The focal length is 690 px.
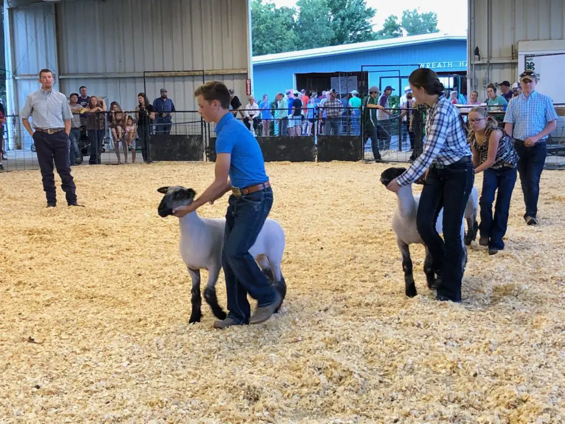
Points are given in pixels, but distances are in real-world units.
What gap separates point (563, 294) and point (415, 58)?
28033 mm

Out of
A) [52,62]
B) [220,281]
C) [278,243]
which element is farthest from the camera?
[52,62]

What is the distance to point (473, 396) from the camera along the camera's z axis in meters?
3.40

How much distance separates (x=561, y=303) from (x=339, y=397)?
2.29 m

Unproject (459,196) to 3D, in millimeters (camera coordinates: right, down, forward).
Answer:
(1235, -110, 4805)

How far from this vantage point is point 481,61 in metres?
19.8

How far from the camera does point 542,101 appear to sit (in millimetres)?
7574

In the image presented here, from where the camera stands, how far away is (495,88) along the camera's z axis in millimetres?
15820

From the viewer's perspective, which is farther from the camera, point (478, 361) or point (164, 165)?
point (164, 165)

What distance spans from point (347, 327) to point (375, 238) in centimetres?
304

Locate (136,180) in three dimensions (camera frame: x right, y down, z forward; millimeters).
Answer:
(-2769, -602, 13047)

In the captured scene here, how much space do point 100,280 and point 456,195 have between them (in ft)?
10.1

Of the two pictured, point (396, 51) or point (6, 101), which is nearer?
point (6, 101)

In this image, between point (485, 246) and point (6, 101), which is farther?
point (6, 101)

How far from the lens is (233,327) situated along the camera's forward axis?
4.45 m

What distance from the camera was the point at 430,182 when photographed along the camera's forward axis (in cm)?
492

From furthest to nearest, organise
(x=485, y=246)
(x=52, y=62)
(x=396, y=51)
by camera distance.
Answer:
(x=396, y=51) → (x=52, y=62) → (x=485, y=246)

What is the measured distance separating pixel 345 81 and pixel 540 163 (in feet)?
59.5

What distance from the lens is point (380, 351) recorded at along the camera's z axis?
399 cm

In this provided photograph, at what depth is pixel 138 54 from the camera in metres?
23.1

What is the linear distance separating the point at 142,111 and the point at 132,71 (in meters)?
6.78

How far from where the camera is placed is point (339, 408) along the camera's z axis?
335 centimetres

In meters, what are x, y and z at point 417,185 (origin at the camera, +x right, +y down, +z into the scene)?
(2.20, -0.43, 11.20)
